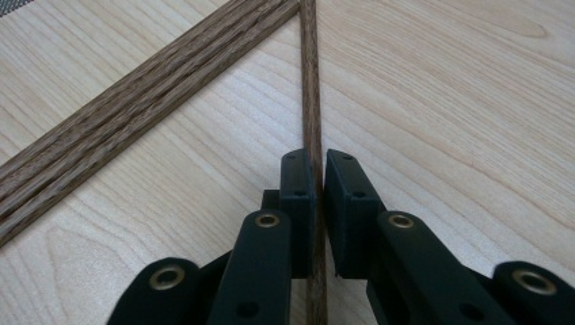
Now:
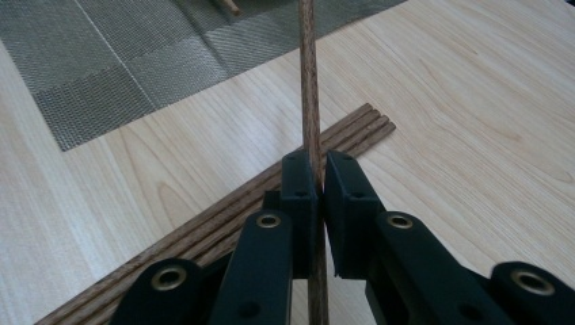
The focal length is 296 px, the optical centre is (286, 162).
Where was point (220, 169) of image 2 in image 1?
[53, 98]
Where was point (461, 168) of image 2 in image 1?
[395, 43]
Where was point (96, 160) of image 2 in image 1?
out of view
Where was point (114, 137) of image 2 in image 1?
out of view
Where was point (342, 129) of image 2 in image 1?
[223, 17]
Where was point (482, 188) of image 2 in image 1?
[424, 63]
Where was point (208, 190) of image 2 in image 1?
[35, 127]
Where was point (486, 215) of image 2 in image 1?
[430, 96]
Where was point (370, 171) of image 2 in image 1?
[267, 66]
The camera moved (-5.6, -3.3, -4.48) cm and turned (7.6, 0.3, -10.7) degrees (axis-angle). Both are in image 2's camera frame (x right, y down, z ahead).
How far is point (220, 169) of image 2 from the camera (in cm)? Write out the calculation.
Same point in image 1: (53, 98)
Lens distortion: small
Without the rotation = (53, 98) rotated by (-7.6, -0.3, 10.7) degrees = (69, 97)
Shift in x = 69 − 220 = -151 px
Pixels from centre = 69 − 286 = -217 px
Depth = (focal length × move right − pixels from centre × move ahead) ÷ shift = (296 × (-5.6) − (-217) × (-4.48)) ÷ (-151) = (-1657.6 − 972.16) ÷ (-151) = -2629.76 ÷ (-151) = 17.4 cm
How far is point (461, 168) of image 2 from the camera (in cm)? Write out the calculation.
Same point in image 1: (395, 43)
Lens distortion: small
Without the rotation = (395, 43) rotated by (-7.6, -0.3, 10.7) degrees = (405, 107)
Shift in y = 107 − 168 = -61 px
Pixels from centre = 107 − 162 = -55 px
Depth = (focal length × move down − pixels from centre × move ahead) ÷ shift = (296 × (-3.3) − (-55) × (-4.48)) ÷ (-61) = (-976.8 − 246.4) ÷ (-61) = -1223.2 ÷ (-61) = 20.1 cm
